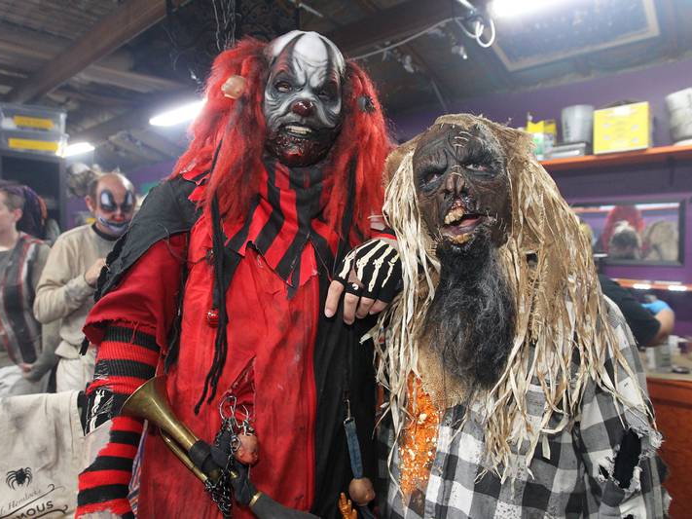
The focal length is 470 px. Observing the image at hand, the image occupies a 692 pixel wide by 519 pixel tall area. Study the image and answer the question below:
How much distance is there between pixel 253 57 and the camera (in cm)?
130

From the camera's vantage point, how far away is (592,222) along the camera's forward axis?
136 inches

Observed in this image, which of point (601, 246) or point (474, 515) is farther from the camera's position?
point (601, 246)

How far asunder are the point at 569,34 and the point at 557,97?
488 millimetres

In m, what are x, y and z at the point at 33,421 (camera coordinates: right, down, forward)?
(-0.92, 0.48, 1.41)

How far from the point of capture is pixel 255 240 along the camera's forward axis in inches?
44.1

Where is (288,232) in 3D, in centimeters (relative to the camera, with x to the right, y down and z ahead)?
(-14, -7, 117)

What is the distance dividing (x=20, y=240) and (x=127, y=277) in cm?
226

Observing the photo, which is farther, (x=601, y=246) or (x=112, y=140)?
(x=112, y=140)

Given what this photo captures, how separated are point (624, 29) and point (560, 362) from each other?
2845 mm

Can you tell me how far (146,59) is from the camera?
4060 mm

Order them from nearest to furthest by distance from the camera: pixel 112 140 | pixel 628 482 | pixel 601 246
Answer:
pixel 628 482 < pixel 601 246 < pixel 112 140

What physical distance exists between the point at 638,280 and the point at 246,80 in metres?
3.07

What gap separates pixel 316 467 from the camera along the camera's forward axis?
109 centimetres

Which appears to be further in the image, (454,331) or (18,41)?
(18,41)

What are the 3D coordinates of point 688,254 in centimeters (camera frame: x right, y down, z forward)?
(222, -3, 305)

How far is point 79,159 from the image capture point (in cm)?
847

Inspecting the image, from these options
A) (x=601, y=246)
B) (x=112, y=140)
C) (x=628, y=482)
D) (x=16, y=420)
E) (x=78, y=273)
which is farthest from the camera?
(x=112, y=140)

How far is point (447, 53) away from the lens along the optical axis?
3630mm

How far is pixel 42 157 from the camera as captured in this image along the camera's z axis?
4.00m

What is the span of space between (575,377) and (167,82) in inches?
165

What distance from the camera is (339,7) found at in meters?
3.32

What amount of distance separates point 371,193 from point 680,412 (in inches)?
70.5
